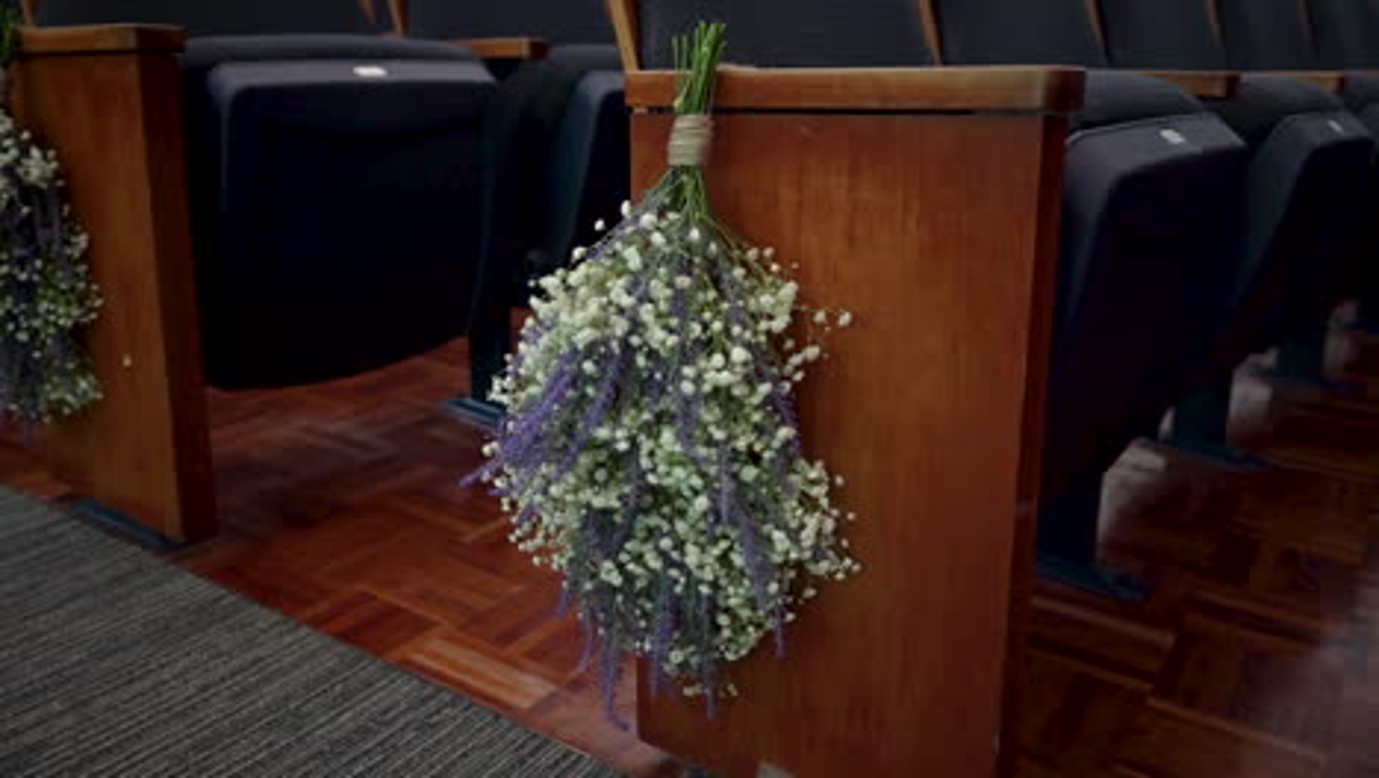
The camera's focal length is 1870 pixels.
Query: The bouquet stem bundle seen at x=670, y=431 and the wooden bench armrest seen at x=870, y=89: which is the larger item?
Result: the bouquet stem bundle
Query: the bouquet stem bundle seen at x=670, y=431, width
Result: 0.25 m
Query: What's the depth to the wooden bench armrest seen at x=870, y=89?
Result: 1.49 m
